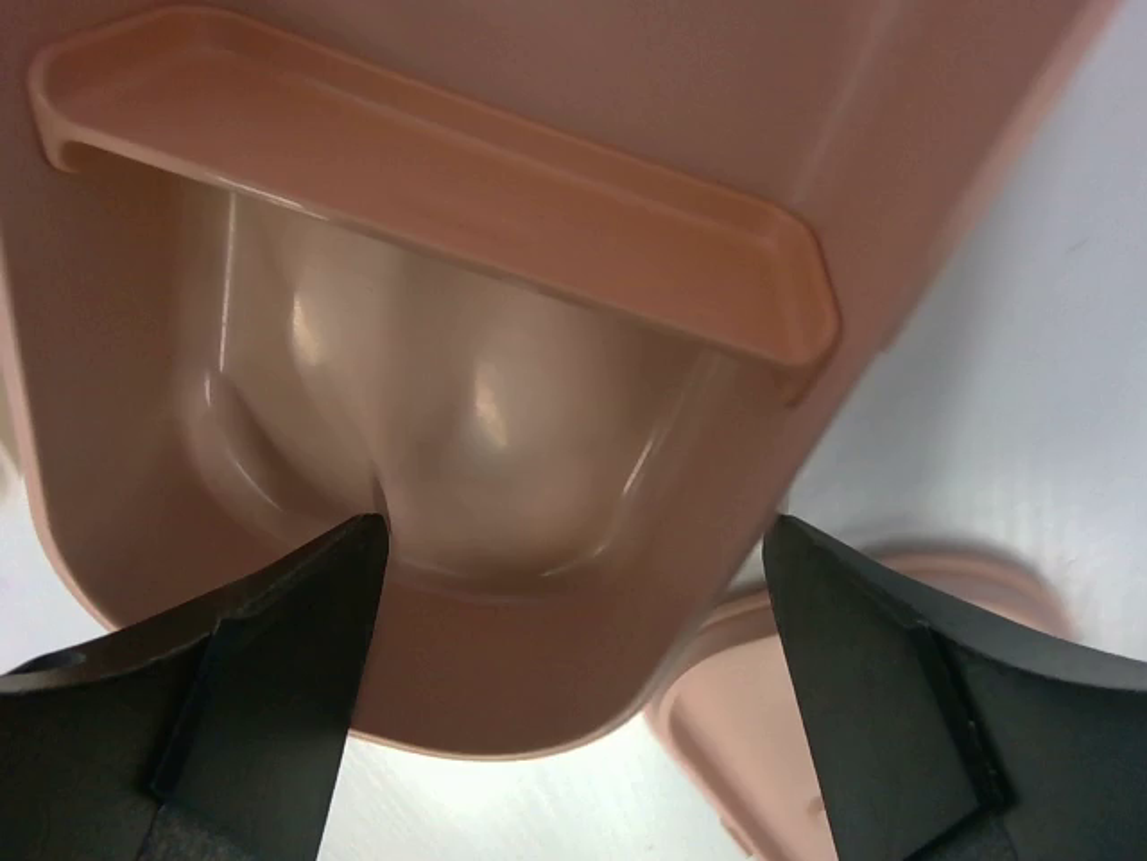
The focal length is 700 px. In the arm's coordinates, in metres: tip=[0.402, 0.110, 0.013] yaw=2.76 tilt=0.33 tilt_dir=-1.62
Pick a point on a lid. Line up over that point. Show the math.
Lid: pixel (726, 716)
Where the gripper would land: (572, 528)
Error right in the picture ≈ 0.040 m
Error up in the picture ≈ -0.064 m
Picture right, in the arm's axes = (cos(yaw), sin(yaw)) = (cos(2.76), sin(2.76)) = (-0.928, 0.372)
Picture up, in the arm's axes = (-sin(yaw), cos(yaw)) = (-0.372, -0.928)
Move = error right * picture right + error up * picture up = 0.040 * (-0.928, 0.372) + (-0.064) * (-0.372, -0.928) = (-0.013, 0.074) m
Goal = tip + move = (0.402, 0.110) + (-0.013, 0.074) = (0.389, 0.184) m
Distance to move = sqrt((-0.013)^2 + 0.074^2) = 0.075 m
Lined up to begin with (within 0.02 m)? 0.075 >= 0.02, so no
